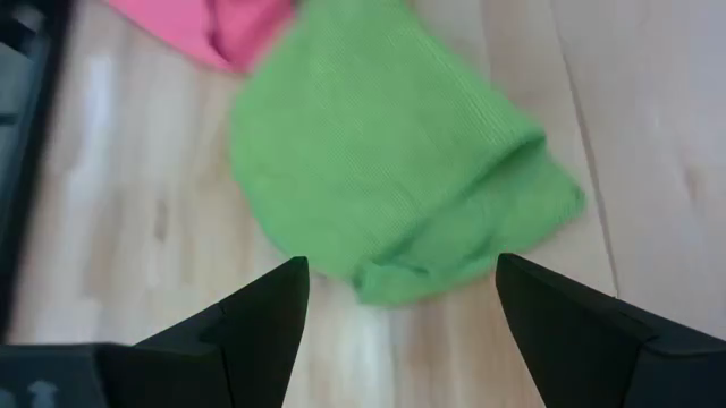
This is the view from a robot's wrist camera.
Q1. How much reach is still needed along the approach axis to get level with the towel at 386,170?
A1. 10.5 centimeters

